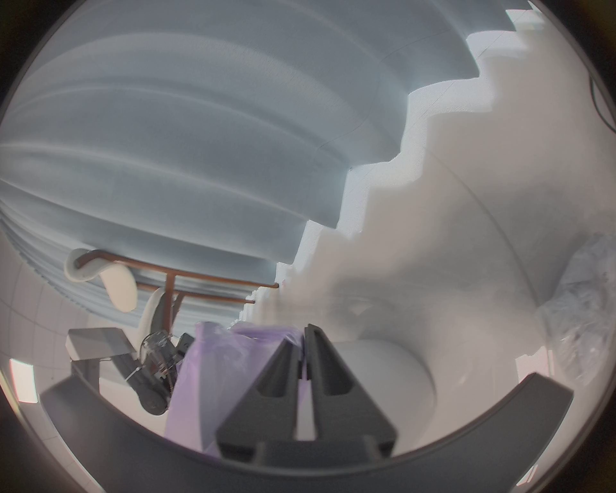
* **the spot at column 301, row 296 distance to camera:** 45.9 cm
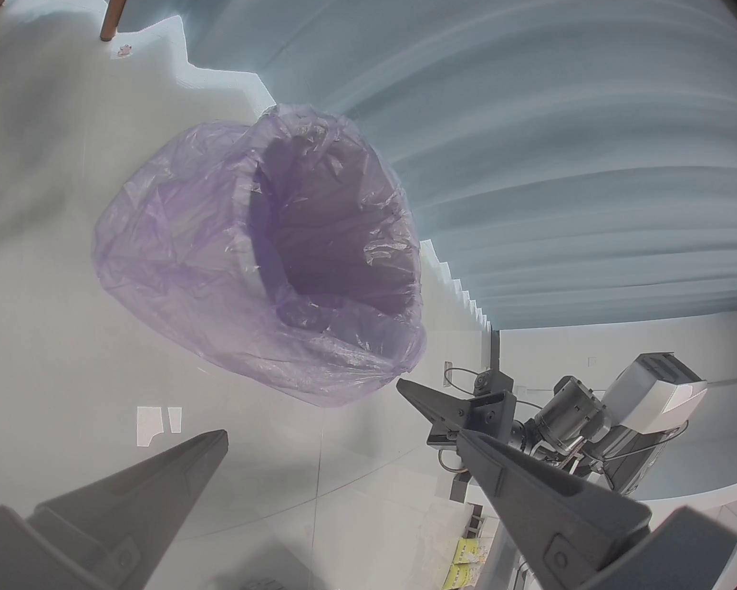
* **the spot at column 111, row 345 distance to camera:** 19.1 cm
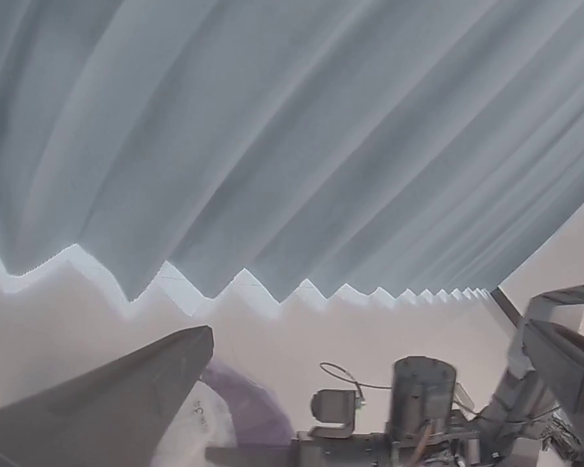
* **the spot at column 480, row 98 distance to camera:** 55.0 cm
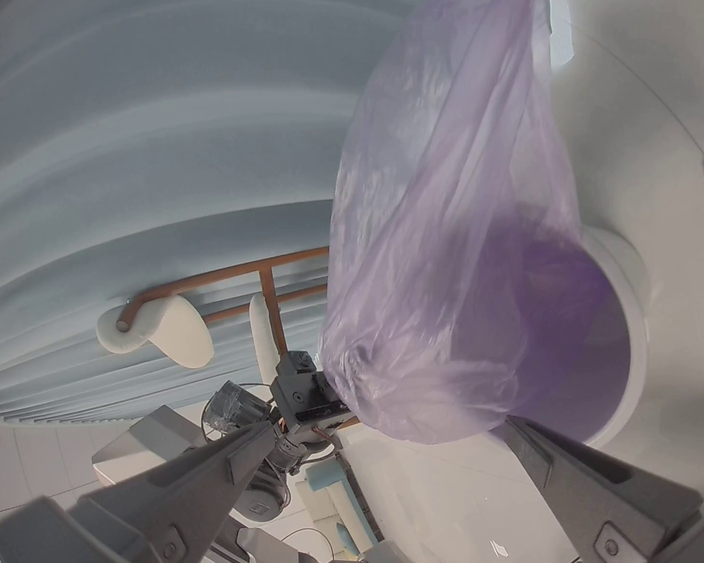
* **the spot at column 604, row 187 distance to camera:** 22.0 cm
